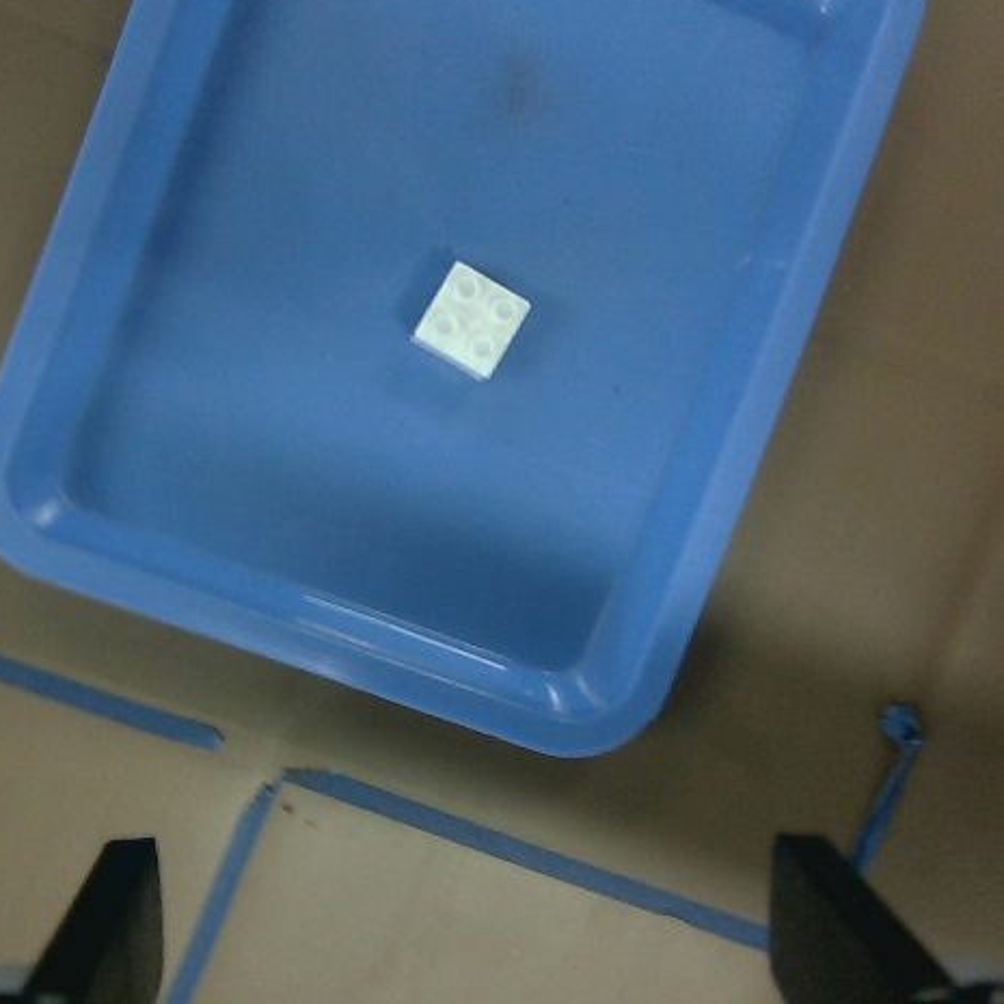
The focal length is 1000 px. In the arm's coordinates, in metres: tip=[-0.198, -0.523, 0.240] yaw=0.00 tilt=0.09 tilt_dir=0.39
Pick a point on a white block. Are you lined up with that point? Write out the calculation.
White block: at (476, 314)
Spot straight below the gripper: (375, 589)
Gap right in the picture ≈ 0.039 m
Gap up in the picture ≈ 0.108 m
Picture right, in the arm's axes = (cos(yaw), sin(yaw)) = (cos(0.00), sin(0.00)) = (1.000, 0.000)
Picture up, in the arm's axes = (-sin(yaw), cos(yaw)) = (0.000, 1.000)
Move = gap right * picture right + gap up * picture up = 0.039 * (1.000, 0.000) + 0.108 * (0.000, 1.000) = (0.039, 0.108) m
Goal = tip + move = (-0.198, -0.523) + (0.039, 0.108) = (-0.159, -0.415) m
Distance to move = sqrt(0.039^2 + 0.108^2) = 0.115 m
Lined up (within 0.02 m)? 0.115 >= 0.02, so no
